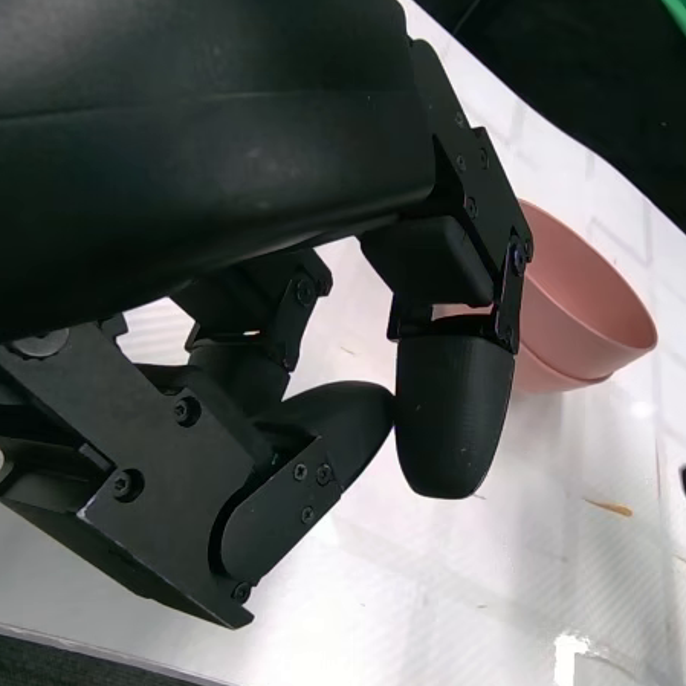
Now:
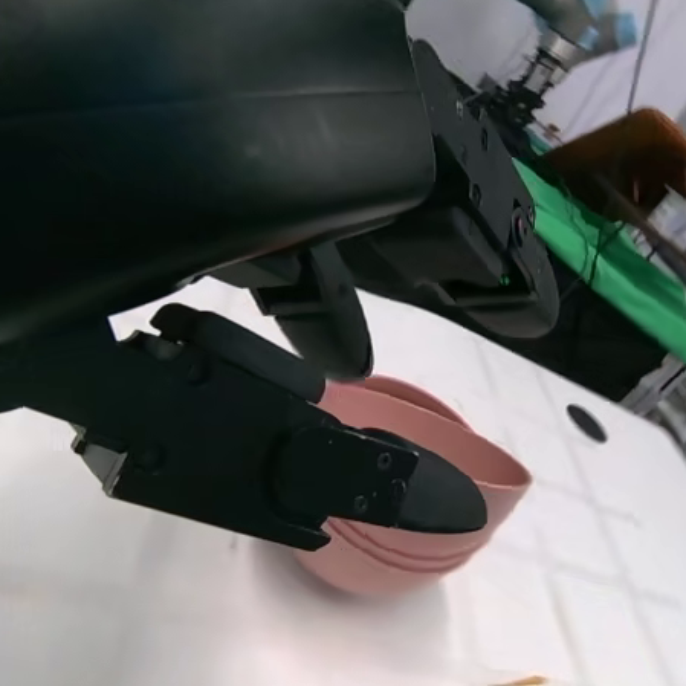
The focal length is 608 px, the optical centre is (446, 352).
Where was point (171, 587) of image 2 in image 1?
[349, 321]
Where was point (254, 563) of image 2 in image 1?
hidden
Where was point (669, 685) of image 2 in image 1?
out of view
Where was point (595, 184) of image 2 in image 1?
out of view
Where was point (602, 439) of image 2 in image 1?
out of view
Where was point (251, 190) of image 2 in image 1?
on the gripper
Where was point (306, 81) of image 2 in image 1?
on the gripper
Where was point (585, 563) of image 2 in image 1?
out of view
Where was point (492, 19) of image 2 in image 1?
out of view
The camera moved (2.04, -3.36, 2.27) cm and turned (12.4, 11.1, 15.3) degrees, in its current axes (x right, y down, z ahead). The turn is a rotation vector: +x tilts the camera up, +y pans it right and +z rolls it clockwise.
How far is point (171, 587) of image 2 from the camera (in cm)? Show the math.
Same point in image 1: (349, 321)
Lens distortion: small
Without the rotation = (349, 321) rotated by (-12.4, -11.1, -15.3) degrees = (234, 500)
Disparity in y = 500 - 587 = -87 px
Pixels from centre = 500 - 352 = 148 px
Depth = (focal length * move down - pixels from centre * move ahead) / disparity = (608 * (-3.36) - 148 * 2.27) / (-87) = (-2042.88 - 335.96) / (-87) = -2378.84 / (-87) = 27.3 cm
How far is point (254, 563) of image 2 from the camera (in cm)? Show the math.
Same point in image 1: hidden, so can't triangulate
Depth ~ 29.9 cm
